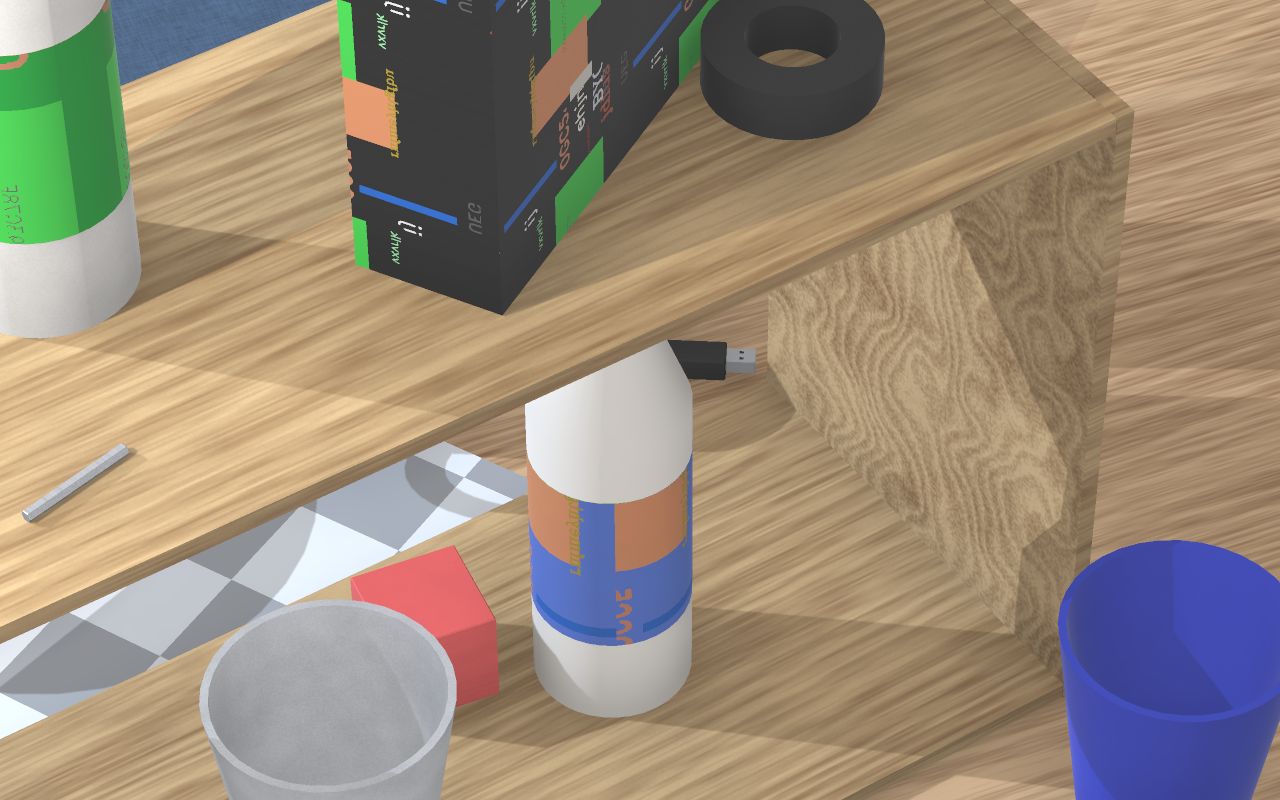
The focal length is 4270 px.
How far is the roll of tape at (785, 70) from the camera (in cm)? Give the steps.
Real size: about 6.0 cm
Opposite edges: (700, 70), (883, 70)
Size in the image = 883 - 700 = 183 px
Depth = focal length * real size / size in the image = 4270 * 6.0 / 183 = 140.0 cm
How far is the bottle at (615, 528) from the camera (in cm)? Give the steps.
Real size: about 5.9 cm
Opposite edges: (529, 528), (691, 528)
Size in the image = 691 - 529 = 162 px
Depth = focal length * real size / size in the image = 4270 * 5.9 / 162 = 155.5 cm
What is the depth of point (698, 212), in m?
1.380
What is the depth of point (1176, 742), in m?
1.484
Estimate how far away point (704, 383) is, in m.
1.738
